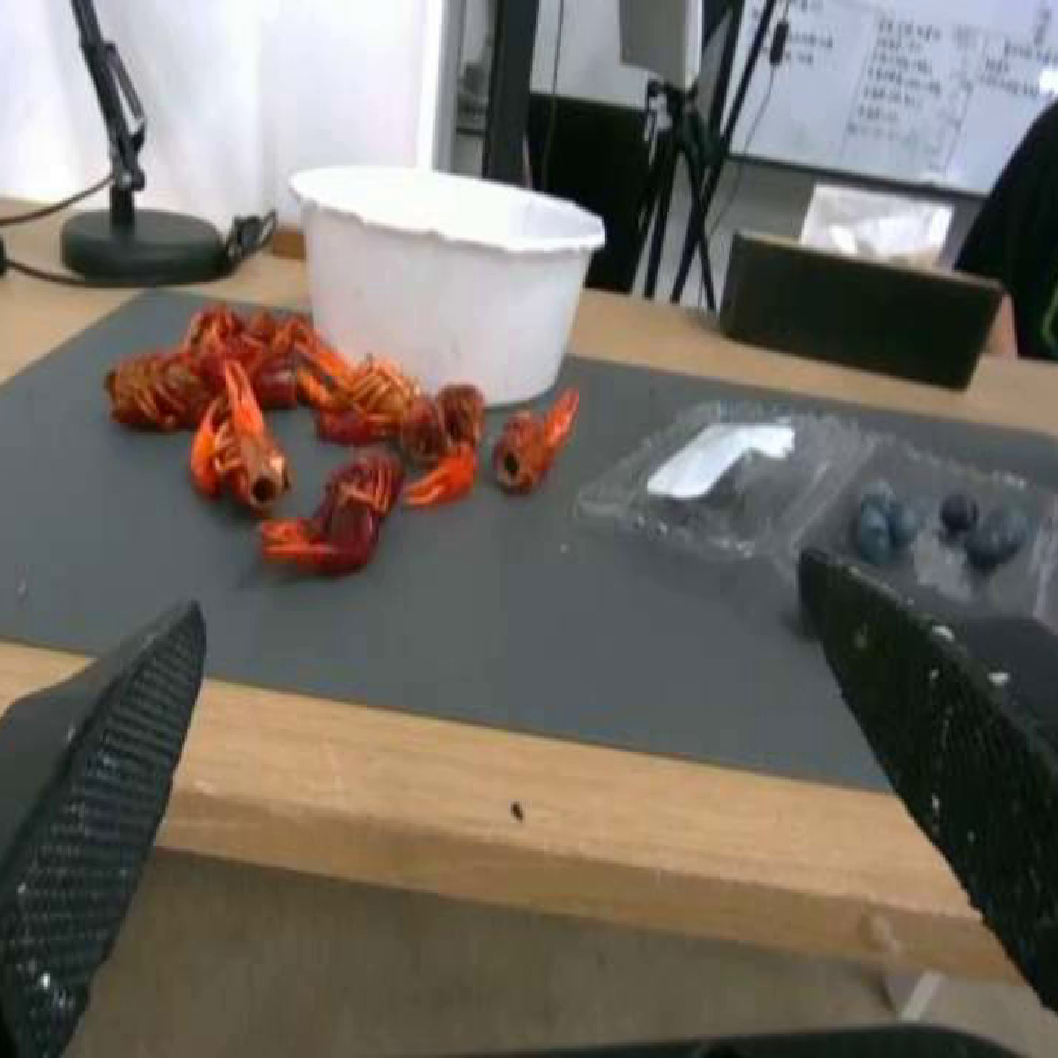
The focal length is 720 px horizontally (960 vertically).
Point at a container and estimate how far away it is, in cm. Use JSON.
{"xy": [445, 274], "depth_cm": 43.5}
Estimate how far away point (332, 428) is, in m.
0.419
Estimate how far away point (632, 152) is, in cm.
234.1
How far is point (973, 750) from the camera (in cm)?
8.2
